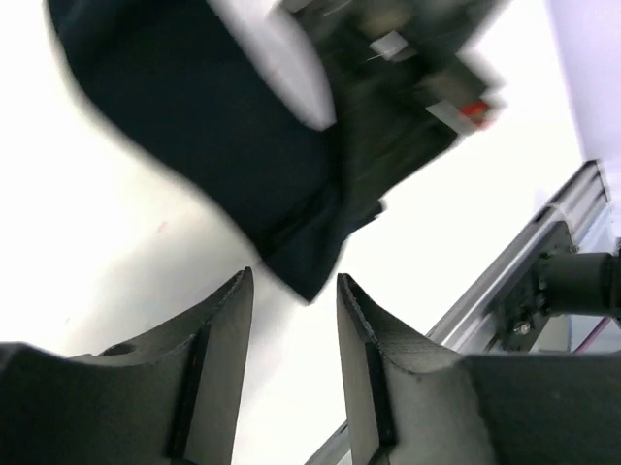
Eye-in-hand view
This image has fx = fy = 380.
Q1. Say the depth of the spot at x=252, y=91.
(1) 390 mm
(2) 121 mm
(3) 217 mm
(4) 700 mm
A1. 3

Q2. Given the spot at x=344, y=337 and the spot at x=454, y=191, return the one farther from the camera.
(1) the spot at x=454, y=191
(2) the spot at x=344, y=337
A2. 1

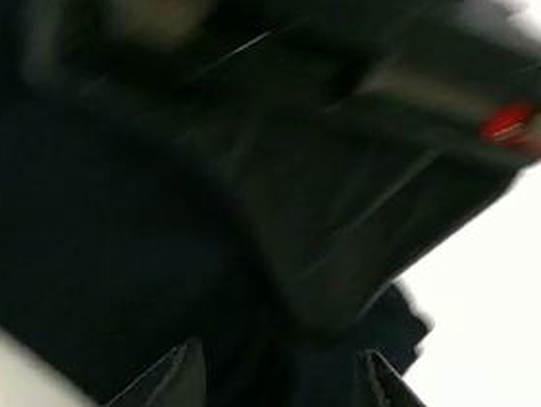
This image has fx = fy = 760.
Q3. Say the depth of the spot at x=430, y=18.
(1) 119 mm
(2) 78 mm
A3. 1

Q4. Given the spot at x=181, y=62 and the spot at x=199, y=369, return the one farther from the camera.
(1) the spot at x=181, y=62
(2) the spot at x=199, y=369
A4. 2

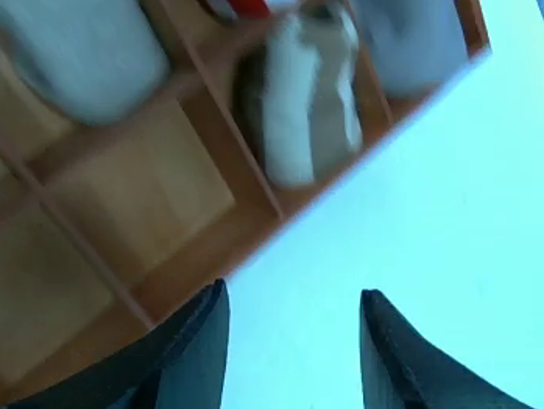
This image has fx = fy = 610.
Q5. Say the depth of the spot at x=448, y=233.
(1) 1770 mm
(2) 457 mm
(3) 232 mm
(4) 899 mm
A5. 2

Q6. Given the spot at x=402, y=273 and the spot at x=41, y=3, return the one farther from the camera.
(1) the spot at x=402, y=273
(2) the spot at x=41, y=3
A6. 1

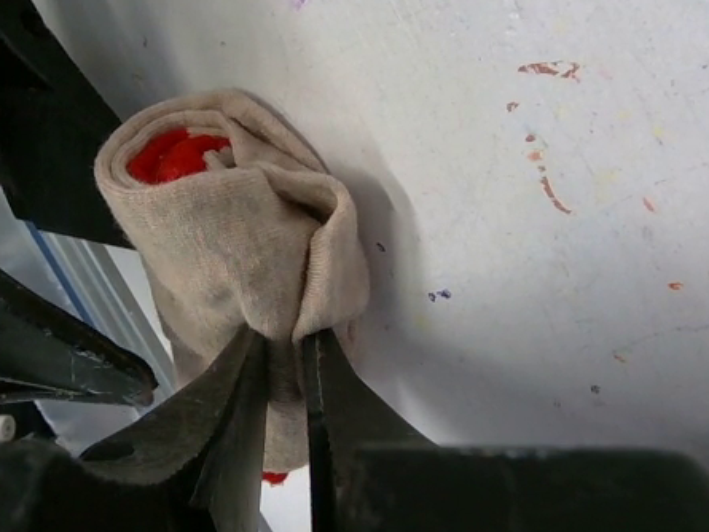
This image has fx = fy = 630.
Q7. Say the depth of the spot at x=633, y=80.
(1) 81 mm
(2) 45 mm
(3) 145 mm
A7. 1

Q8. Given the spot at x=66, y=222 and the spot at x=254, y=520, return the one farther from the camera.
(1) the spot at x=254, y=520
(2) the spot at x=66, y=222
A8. 2

